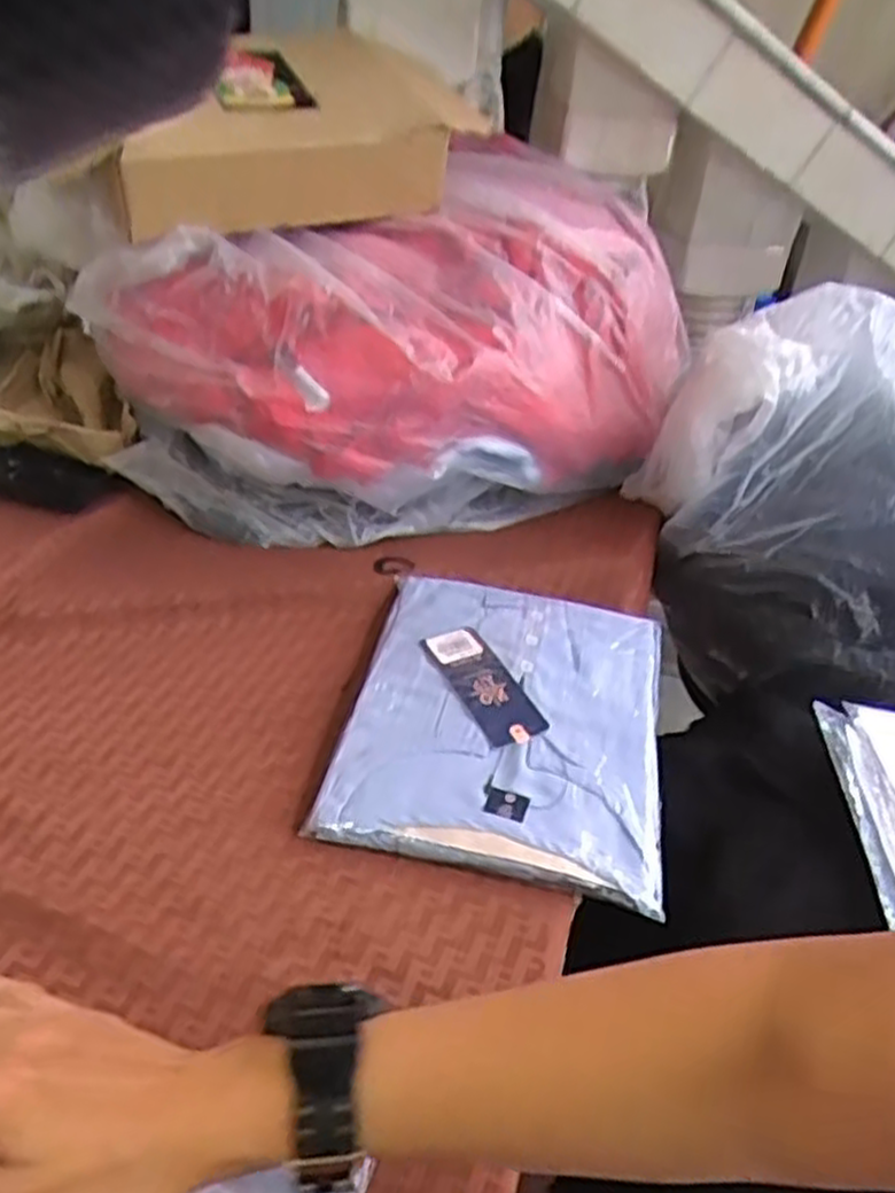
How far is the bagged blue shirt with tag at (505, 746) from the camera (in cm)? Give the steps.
Edges: (301, 825), (663, 912)
Actual span ≈ 26.4 cm
Apparent span = √((663 − 301)² + (912 − 825)²) = 372 px
Focal length ≈ 860 px
Depth = focal length × actual span ÷ apparent span = 860 × 26.4 ÷ 372 = 61.0 cm
